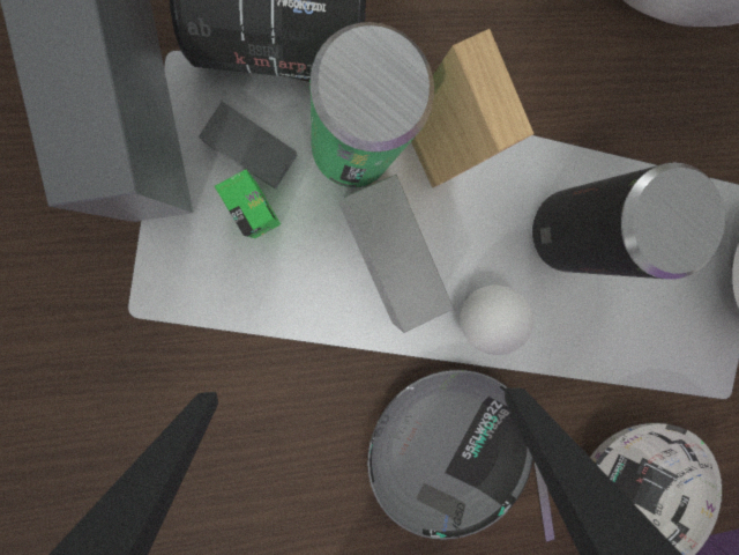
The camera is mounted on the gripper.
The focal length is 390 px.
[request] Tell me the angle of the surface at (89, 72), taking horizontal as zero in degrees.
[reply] 0
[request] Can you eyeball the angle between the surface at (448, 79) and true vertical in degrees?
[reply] 0
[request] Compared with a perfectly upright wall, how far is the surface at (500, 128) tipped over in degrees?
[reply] 90
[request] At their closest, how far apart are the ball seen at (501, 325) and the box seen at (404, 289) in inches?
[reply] 0.6
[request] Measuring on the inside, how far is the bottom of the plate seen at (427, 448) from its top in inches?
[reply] 0.6
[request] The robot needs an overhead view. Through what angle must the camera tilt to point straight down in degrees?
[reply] 9
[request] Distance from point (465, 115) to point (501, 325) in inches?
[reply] 5.9
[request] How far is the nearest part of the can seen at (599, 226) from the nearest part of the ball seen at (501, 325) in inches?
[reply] 1.8
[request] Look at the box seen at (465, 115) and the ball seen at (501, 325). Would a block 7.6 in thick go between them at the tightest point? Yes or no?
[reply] no
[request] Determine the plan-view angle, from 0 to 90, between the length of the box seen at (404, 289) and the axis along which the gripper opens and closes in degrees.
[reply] 66
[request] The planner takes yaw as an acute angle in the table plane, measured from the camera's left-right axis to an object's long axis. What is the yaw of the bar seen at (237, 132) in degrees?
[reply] 33
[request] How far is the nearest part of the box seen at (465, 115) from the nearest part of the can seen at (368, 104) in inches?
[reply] 0.6
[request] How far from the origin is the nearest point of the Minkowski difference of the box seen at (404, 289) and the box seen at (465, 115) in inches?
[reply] 1.4
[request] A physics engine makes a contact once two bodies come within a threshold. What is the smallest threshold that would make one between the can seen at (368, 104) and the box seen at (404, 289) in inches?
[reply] 0.2
